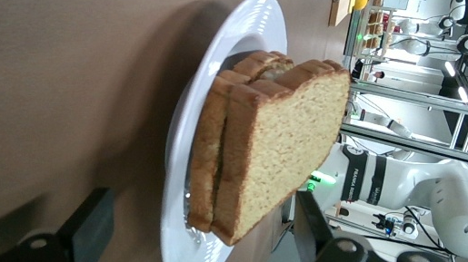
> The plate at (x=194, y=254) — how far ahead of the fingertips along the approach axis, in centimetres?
approximately 6.4 centimetres
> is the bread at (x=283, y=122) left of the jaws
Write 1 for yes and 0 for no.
0
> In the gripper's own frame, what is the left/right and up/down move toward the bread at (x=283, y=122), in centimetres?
right: 4.6 centimetres; up: 3.0 centimetres
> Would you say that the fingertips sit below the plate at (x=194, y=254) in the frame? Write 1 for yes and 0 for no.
0
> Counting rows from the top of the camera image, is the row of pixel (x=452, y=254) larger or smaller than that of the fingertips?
larger
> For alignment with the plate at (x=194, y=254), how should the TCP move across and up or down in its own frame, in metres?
left: 0.011 metres; down: 0.059 metres
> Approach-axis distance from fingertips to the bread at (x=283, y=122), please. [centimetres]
approximately 6.4 centimetres
